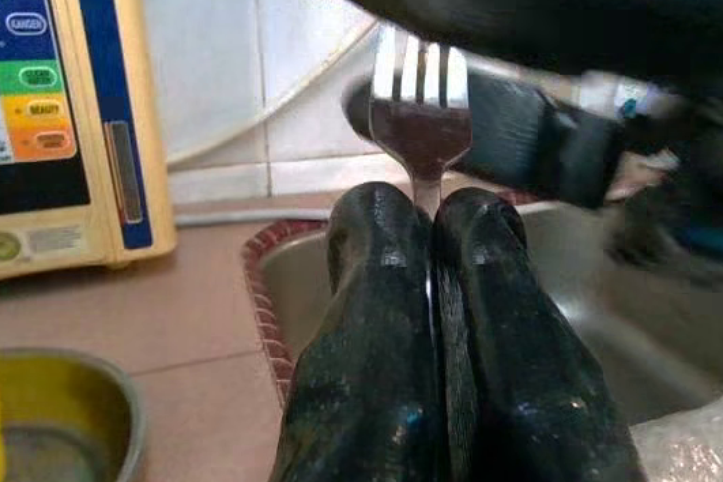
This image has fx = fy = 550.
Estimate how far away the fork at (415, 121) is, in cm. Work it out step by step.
True size ≈ 2.3 cm
Edges: (371, 121), (470, 121)
Size in pixels = 470 − 371 = 99 px
Depth = focal length × true size ÷ size in pixels = 550 × 2.3 ÷ 99 = 12.8 cm
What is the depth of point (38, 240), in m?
0.341
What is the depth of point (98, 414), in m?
0.249
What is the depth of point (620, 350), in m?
0.568
